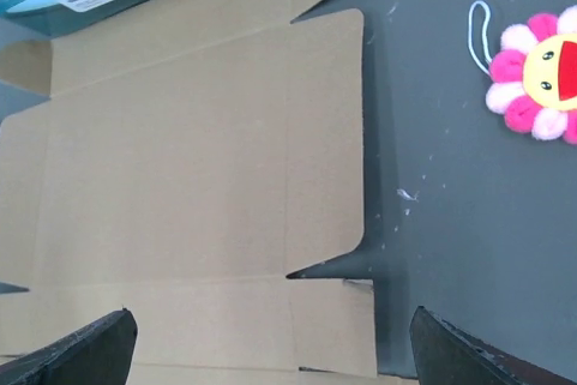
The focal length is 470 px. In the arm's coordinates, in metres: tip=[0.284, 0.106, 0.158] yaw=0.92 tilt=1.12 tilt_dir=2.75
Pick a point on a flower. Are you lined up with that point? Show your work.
Flower: at (568, 72)
Spot straight below the gripper: (390, 329)
Gap right in the picture ≈ 0.101 m
Gap up in the picture ≈ 0.127 m
Picture right, in the arm's axes = (cos(yaw), sin(yaw)) = (cos(0.92), sin(0.92)) = (0.606, 0.796)
Picture up, in the arm's axes = (-sin(yaw), cos(yaw)) = (-0.796, 0.606)
Move = gap right * picture right + gap up * picture up = 0.101 * (0.606, 0.796) + 0.127 * (-0.796, 0.606) = (-0.040, 0.157) m
Goal = tip + move = (0.284, 0.106) + (-0.040, 0.157) = (0.244, 0.263) m
Distance to move = sqrt((-0.040)^2 + 0.157^2) = 0.162 m
Lined up (within 0.02 m)? 0.162 >= 0.02, so no
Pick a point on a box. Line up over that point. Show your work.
Box: at (184, 173)
Spot straight below the gripper: (390, 329)
Gap right in the picture ≈ -0.152 m
Gap up in the picture ≈ 0.118 m
Picture right, in the arm's axes = (cos(yaw), sin(yaw)) = (cos(0.92), sin(0.92)) = (0.606, 0.796)
Picture up, in the arm's axes = (-sin(yaw), cos(yaw)) = (-0.796, 0.606)
Move = gap right * picture right + gap up * picture up = -0.152 * (0.606, 0.796) + 0.118 * (-0.796, 0.606) = (-0.186, -0.049) m
Goal = tip + move = (0.284, 0.106) + (-0.186, -0.049) = (0.098, 0.057) m
Distance to move = sqrt((-0.186)^2 + (-0.049)^2) = 0.192 m
Already lined up (within 0.02 m)? 0.192 >= 0.02, so no
